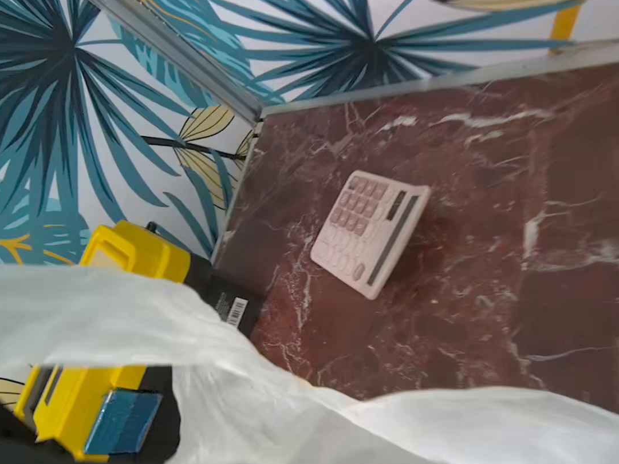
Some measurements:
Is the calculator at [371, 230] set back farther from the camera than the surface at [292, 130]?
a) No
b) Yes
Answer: a
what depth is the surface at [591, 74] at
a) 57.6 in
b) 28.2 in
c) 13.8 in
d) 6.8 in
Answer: c
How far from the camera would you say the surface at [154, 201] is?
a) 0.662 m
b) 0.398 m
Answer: a
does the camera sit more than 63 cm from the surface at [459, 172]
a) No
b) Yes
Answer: a
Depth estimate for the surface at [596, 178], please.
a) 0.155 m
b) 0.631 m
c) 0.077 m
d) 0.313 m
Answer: d
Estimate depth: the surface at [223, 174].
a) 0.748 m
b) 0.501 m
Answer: a
